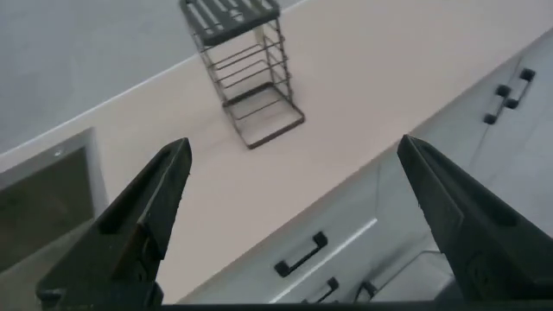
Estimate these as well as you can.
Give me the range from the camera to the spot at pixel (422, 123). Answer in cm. About 47.2 cm
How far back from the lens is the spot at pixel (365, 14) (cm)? About 79.5 cm
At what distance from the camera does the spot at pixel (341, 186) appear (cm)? About 41.6 cm
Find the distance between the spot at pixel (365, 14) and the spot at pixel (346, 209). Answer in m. About 0.594 m
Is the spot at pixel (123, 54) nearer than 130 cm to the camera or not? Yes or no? Yes
